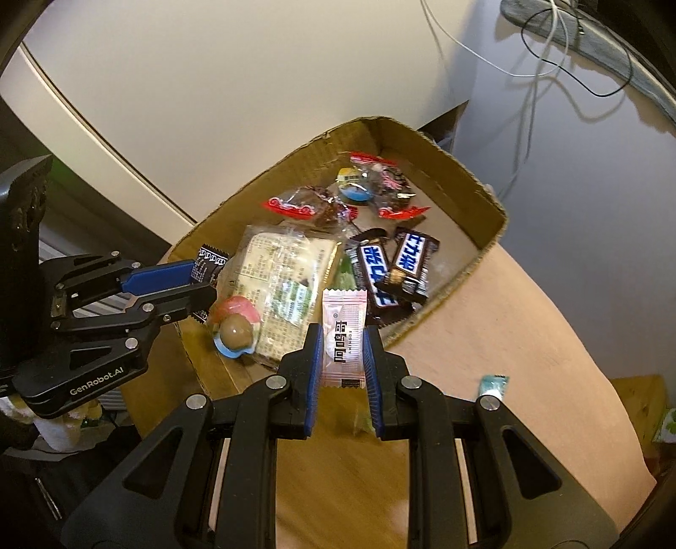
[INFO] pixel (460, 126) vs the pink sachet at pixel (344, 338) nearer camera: the pink sachet at pixel (344, 338)
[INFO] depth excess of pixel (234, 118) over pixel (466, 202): 3.4cm
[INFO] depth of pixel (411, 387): 7.4cm
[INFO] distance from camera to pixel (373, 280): 19.9cm
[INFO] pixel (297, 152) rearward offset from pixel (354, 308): 9.5cm
